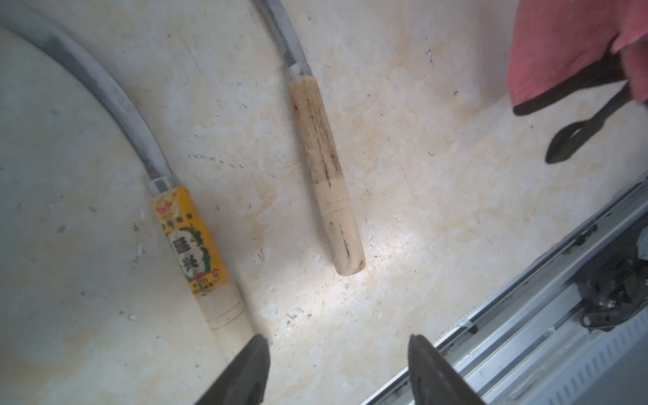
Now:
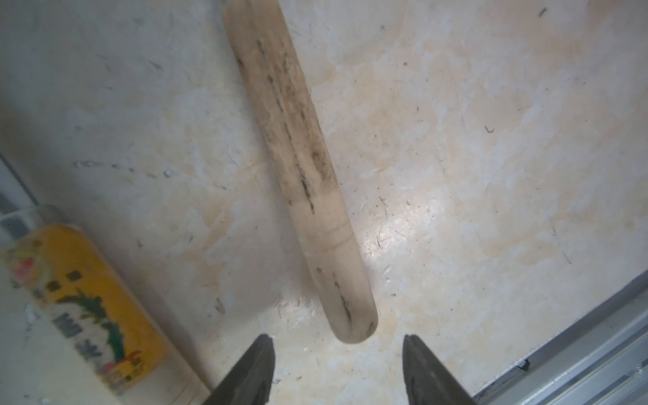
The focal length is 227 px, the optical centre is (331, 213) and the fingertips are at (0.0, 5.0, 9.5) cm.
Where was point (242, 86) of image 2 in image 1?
[291, 120]
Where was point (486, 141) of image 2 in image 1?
[429, 160]
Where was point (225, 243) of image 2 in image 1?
[270, 211]
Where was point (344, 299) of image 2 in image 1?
[346, 242]
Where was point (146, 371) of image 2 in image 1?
[220, 283]
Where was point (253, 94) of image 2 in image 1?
[302, 124]
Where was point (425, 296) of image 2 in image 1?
[397, 259]
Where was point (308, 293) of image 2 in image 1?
[320, 250]
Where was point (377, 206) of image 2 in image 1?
[365, 195]
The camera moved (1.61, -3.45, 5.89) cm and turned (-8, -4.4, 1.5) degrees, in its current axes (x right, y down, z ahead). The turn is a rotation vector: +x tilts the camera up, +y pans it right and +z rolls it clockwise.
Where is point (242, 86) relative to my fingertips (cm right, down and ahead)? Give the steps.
Same point in image 1: (291, 120)
Lens distortion: small
With the camera's turn undone = (291, 120) rotated by (8, 4.4, -1.5) degrees = (304, 83)
Parallax in x = 304 - 242 = 62 px
Pixels from centre = 304 - 331 = -27 px
Depth = (focal length * move right - pixels from centre * move ahead) / parallax = (227 * 1.61 - (-27) * 5.89) / 62 = (365.47 - (-159.03)) / 62 = 524.5 / 62 = 8.5 cm
Right of the camera ~ -3.3 cm
Down from the camera ~ -4.5 cm
From the fingertips = (right, down, depth) - fingertips = (-3.3, -4.5, 8.5) - (0.0, 5.0, 9.5) = (-3.3, -9.5, -1.0) cm
Between the fingers? no
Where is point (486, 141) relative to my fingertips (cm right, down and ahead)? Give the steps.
Same point in image 1: (429, 160)
Lens distortion: small
With the camera's turn undone = (429, 160) rotated by (8, 4.4, -1.5) degrees = (454, 119)
Parallax in x = 454 - 486 = -32 px
Pixels from centre = 454 - 331 = 123 px
Depth = (focal length * move right - pixels from centre * move ahead) / parallax = (227 * 1.61 - 123 * 5.89) / (-32) = (365.47 - 724.47) / (-32) = -359 / (-32) = 11.2 cm
Right of the camera ~ 7.6 cm
Down from the camera ~ -3.4 cm
From the fingertips = (right, down, depth) - fingertips = (7.6, -3.4, 11.2) - (0.0, 5.0, 9.5) = (7.6, -8.4, 1.7) cm
Between the fingers? no
